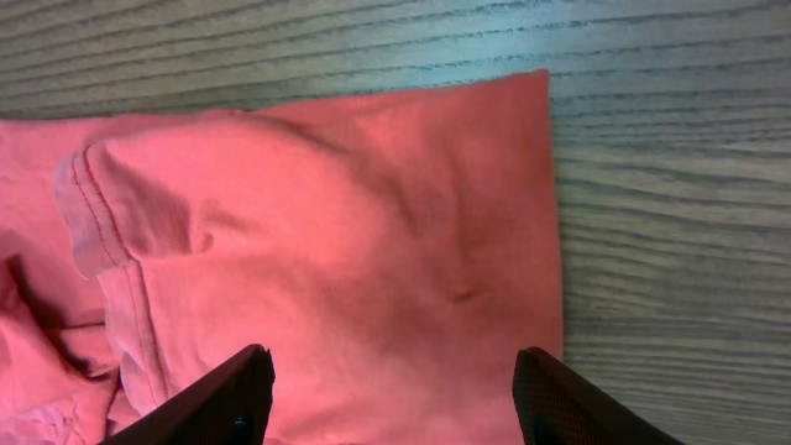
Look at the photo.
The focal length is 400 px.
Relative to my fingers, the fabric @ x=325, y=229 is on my left.
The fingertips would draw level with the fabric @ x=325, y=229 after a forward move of 9 cm.
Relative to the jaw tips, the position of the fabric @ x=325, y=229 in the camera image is higher.
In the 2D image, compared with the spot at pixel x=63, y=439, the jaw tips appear higher.
